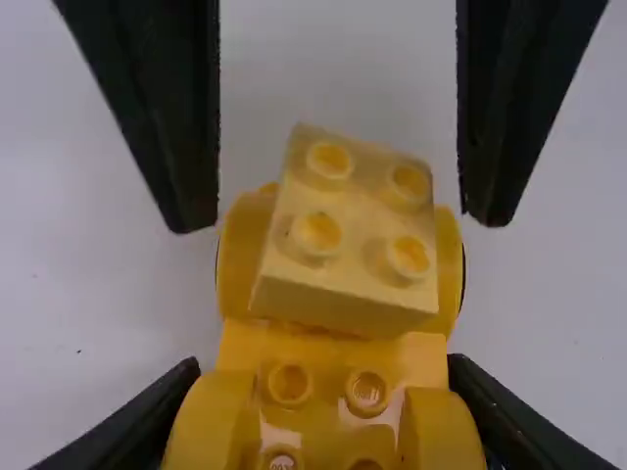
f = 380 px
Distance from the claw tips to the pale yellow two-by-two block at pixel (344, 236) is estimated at 4.4 centimetres.
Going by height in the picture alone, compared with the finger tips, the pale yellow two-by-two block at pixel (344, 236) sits higher.
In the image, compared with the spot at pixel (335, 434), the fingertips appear higher.
